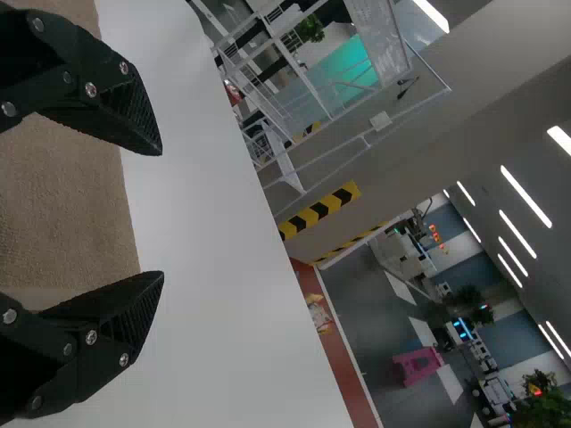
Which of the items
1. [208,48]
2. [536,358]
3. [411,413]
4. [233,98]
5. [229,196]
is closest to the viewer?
[229,196]

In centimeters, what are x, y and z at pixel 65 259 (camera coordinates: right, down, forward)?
(-15.9, 3.4, 24.8)

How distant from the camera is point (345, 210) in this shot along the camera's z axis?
8.371 ft

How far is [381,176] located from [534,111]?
3.616ft

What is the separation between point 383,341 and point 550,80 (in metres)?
2.961

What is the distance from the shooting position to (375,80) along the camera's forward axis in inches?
101.33

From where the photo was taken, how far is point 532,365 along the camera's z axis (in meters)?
7.422

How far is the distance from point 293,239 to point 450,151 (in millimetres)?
1257

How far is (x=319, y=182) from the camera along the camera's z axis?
8.012 feet

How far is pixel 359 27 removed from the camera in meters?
1.653

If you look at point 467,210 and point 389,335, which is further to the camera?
point 467,210

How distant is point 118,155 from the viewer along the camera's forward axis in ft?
1.140

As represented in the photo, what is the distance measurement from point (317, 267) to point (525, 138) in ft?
6.494

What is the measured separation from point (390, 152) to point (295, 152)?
744 mm

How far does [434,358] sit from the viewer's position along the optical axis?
12.399ft

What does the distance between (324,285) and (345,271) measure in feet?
3.019

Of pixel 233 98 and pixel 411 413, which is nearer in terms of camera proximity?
pixel 233 98

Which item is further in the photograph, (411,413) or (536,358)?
(536,358)

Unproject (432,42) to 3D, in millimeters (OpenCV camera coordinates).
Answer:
(986, -1178, 2412)

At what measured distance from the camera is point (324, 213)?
8.101 ft

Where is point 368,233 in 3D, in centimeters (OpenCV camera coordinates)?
(68.9, 18.5, 306.1)

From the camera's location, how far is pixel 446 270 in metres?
8.265

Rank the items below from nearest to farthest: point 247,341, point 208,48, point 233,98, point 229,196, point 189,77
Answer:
point 247,341, point 229,196, point 189,77, point 208,48, point 233,98
